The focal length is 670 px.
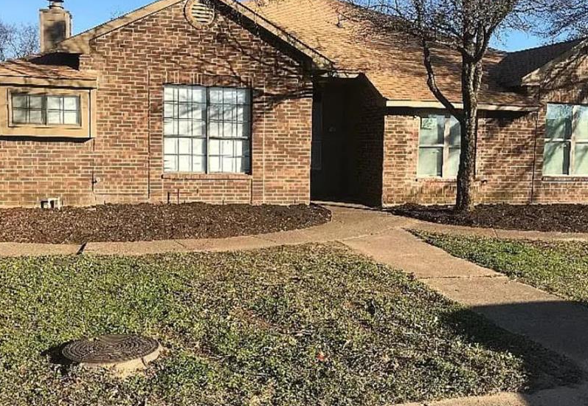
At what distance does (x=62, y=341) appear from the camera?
5384 millimetres

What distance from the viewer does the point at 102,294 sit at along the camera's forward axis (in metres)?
6.91

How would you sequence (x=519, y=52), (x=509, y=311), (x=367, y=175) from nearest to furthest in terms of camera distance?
1. (x=509, y=311)
2. (x=367, y=175)
3. (x=519, y=52)

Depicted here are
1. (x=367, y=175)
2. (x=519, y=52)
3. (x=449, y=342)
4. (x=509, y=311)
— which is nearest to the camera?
(x=449, y=342)

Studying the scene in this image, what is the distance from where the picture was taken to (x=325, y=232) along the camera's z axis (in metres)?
11.5

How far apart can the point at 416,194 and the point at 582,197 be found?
4.80 metres

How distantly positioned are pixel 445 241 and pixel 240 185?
5037 millimetres

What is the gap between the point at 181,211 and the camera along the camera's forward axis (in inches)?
502

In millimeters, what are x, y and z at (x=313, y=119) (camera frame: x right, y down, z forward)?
(510, -2125, 17123)

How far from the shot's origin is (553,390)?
15.1 ft

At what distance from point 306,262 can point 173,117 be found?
243 inches

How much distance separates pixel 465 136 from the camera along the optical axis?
13.5m

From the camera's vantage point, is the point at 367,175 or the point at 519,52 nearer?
the point at 367,175

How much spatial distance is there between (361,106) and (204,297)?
1026cm

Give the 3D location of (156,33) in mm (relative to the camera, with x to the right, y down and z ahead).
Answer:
(-2733, -3360, 13572)

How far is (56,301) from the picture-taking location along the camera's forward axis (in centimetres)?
660

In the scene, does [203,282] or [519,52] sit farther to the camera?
[519,52]

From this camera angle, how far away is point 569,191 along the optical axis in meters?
16.8

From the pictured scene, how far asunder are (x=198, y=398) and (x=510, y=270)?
541cm

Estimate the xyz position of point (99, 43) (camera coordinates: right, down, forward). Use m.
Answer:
(-3.77, -3.10, 13.32)

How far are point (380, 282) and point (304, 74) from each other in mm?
7486

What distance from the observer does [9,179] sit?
13024 mm
